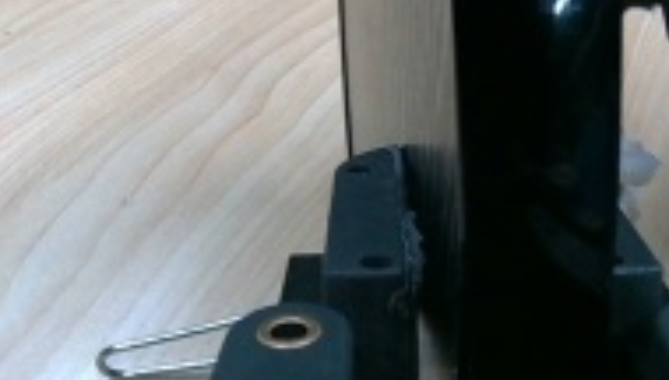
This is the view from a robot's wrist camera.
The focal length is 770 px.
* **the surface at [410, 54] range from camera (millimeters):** 92
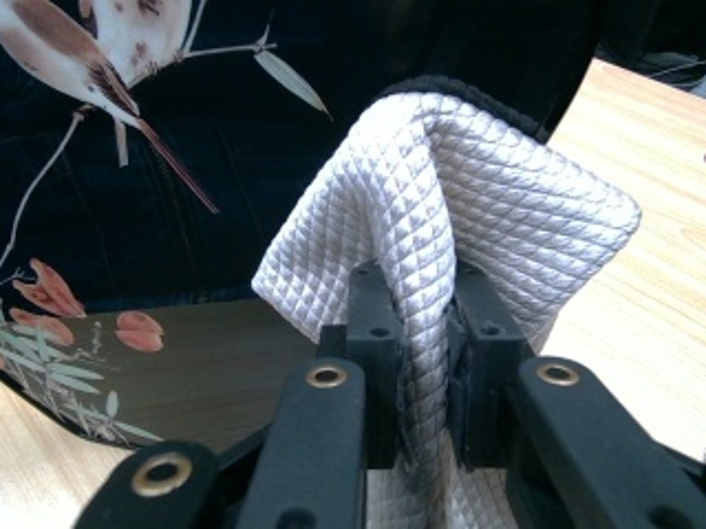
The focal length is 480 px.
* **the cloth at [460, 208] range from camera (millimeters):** 89
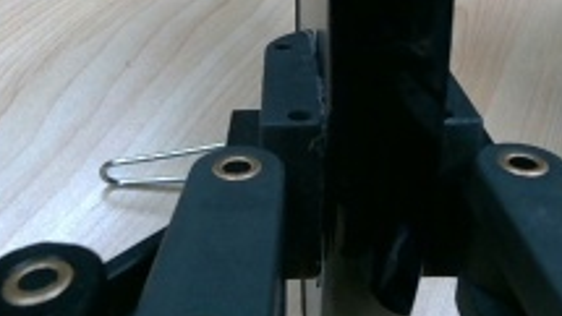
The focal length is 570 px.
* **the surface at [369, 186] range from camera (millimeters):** 74
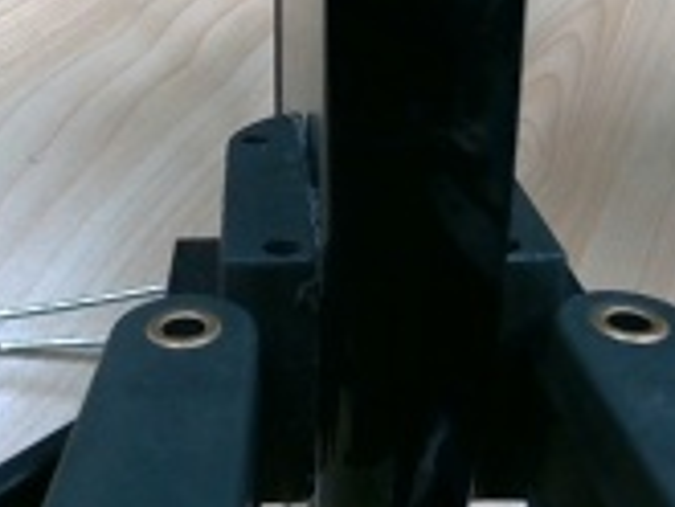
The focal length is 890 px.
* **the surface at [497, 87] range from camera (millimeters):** 69
